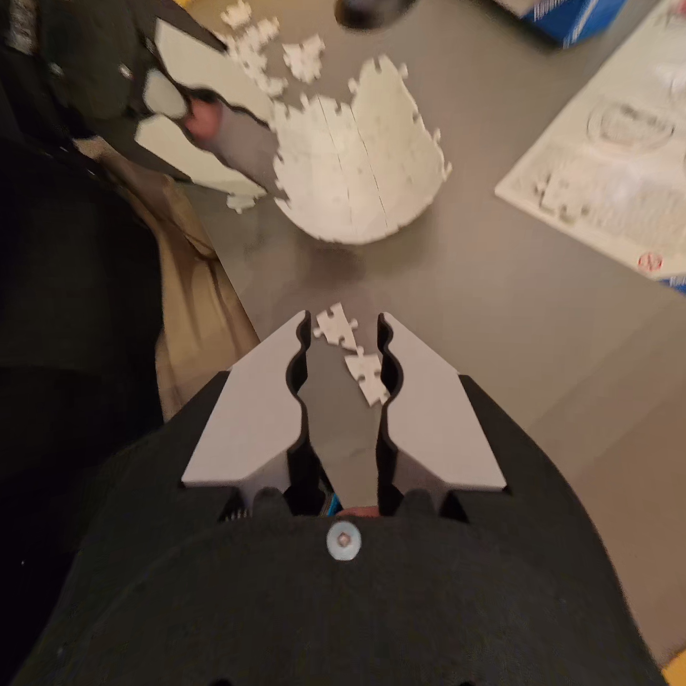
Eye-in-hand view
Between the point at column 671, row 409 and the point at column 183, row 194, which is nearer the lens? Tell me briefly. The nearer one is the point at column 671, row 409.
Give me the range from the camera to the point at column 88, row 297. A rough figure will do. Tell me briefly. Close to 9 inches.
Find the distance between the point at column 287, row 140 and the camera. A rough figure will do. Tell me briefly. Around 9 inches.
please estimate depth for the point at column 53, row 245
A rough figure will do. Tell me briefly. Estimated at 8 inches.
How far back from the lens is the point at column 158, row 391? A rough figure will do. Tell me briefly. I'd estimate 10 inches.
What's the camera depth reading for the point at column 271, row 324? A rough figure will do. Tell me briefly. About 10 inches.
